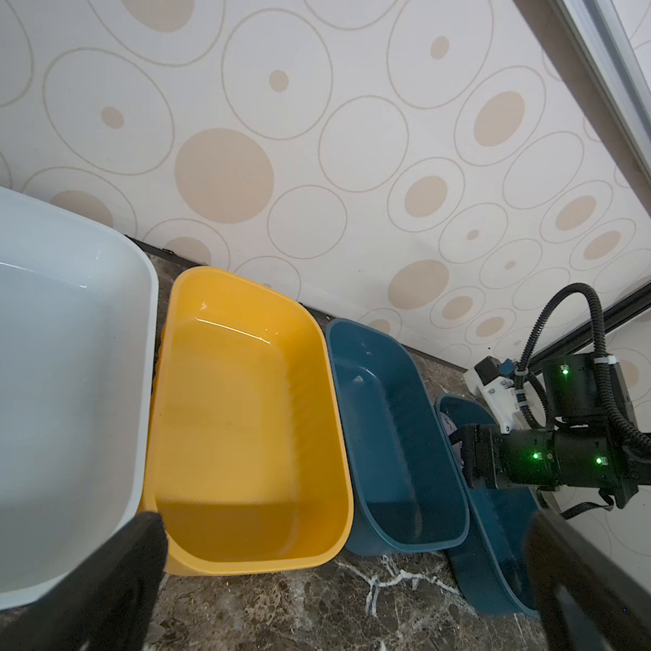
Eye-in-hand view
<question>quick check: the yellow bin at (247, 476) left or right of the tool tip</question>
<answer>Left</answer>
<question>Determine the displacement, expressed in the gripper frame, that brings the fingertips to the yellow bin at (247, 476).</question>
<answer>8.4 cm left, 16.9 cm down, 16.9 cm forward</answer>
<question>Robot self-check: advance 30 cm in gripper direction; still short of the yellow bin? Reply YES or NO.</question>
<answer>NO</answer>
